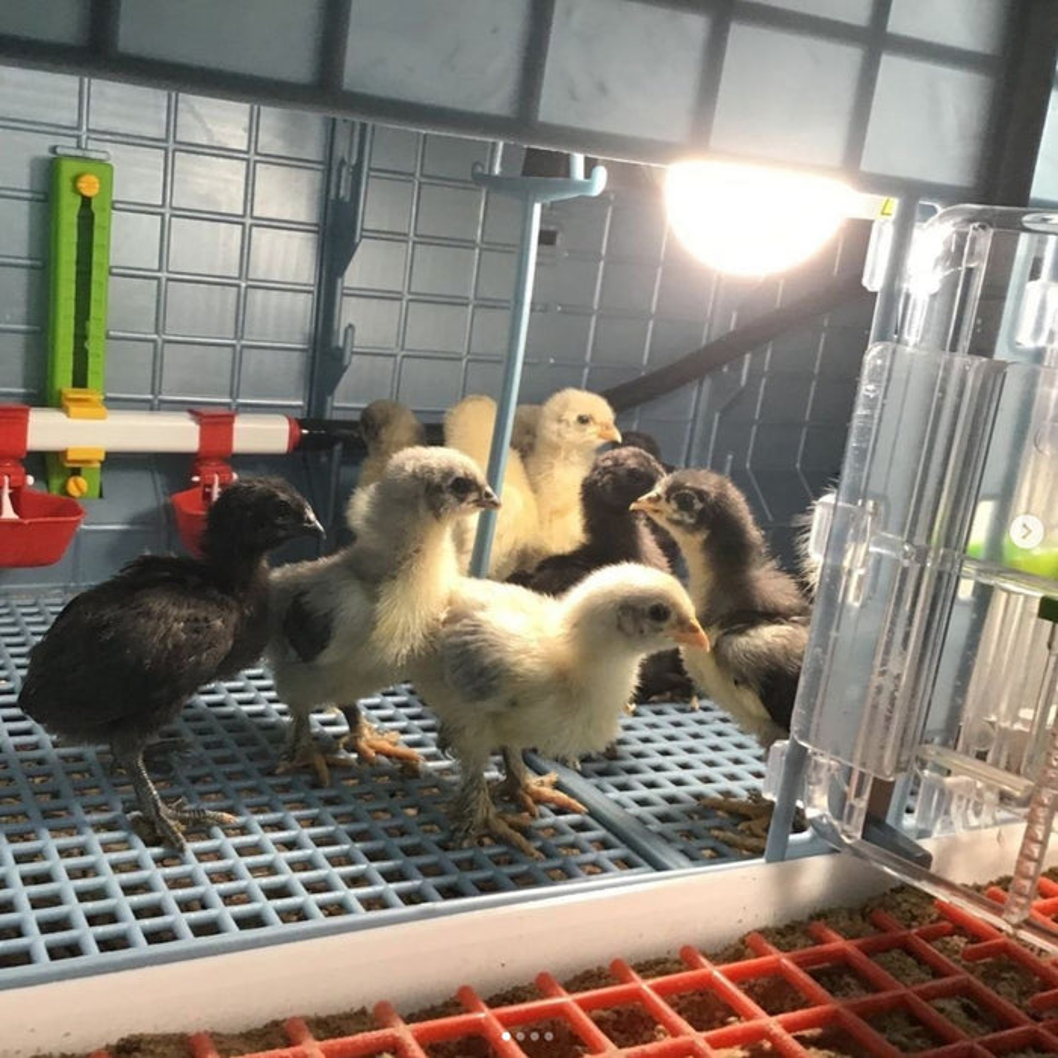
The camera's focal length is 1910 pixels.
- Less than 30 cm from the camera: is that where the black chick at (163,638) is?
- no
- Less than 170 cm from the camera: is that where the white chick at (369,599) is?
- yes
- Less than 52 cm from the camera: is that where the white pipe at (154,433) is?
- no
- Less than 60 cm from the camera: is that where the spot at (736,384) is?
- no
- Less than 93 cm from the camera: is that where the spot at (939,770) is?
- yes
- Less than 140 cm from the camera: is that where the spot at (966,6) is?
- yes
